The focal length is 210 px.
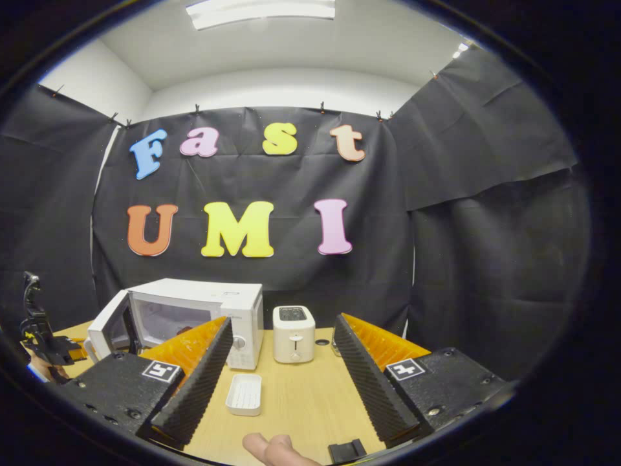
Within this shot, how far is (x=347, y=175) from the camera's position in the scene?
1075mm

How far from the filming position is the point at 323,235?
100.7cm

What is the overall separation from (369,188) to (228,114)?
39.17 inches

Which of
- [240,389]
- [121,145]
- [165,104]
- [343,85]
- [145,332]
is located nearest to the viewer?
[240,389]

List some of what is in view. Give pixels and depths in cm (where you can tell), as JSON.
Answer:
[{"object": "wooden counter", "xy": [305, 401]}, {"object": "white toaster", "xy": [292, 333], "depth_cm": 53.1}, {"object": "microwave oven", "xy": [195, 310]}]

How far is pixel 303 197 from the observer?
103.1 centimetres

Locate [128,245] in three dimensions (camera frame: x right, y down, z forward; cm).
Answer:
(-93.5, 7.1, 76.7)

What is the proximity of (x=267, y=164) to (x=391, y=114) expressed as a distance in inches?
37.86

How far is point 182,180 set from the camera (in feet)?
3.028

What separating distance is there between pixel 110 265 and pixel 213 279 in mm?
617

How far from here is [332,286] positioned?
976 mm

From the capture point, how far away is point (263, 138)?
105.0 cm

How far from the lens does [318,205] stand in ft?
3.372

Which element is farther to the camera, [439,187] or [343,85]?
[343,85]

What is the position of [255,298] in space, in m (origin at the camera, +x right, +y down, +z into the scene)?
(-0.155, 0.215, 0.558)

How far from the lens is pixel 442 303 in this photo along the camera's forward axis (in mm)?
746

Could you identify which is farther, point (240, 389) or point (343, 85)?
point (343, 85)

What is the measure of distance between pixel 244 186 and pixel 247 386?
3.194 feet
